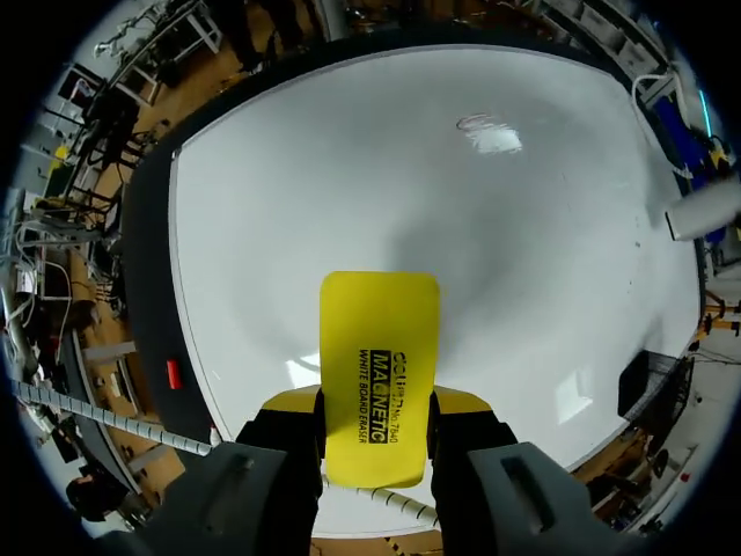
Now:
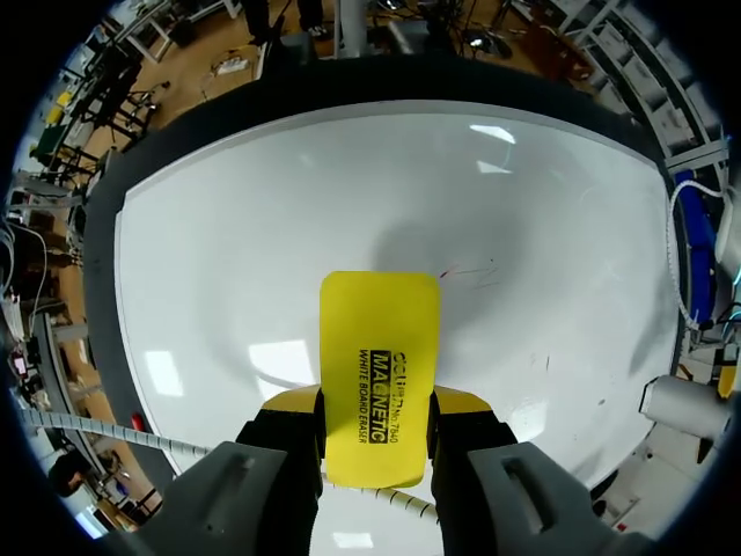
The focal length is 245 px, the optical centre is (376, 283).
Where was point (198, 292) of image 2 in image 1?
[268, 172]
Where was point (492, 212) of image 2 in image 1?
[480, 93]
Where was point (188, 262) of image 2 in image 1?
[257, 157]
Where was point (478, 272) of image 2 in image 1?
[484, 122]
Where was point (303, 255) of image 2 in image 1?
[360, 125]
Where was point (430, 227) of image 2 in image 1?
[442, 102]
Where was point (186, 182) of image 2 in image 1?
[251, 114]
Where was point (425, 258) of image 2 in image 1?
[445, 116]
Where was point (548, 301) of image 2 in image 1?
[544, 142]
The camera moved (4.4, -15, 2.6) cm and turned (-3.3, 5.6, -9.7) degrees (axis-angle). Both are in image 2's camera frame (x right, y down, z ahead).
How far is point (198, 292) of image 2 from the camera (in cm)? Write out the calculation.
Same point in image 1: (268, 172)
Lens distortion: too large to triangulate
Depth by eye ≈ 16.8 cm
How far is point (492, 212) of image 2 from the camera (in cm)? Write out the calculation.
Same point in image 1: (480, 93)
Lens distortion: too large to triangulate
Depth by eye ≈ 17.0 cm
